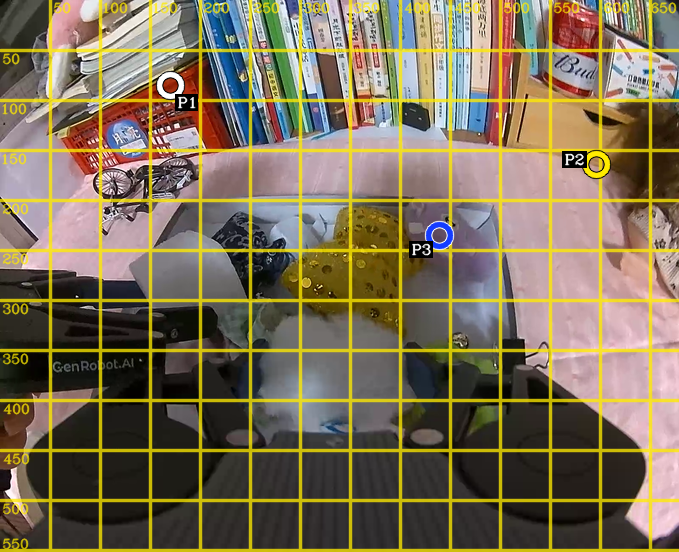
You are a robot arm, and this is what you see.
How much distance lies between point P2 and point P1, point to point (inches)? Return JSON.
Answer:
{"answer_in": 21.6}
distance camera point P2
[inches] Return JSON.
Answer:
{"answer_in": 11.3}
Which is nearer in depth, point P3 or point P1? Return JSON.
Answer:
{"answer": "point P3"}
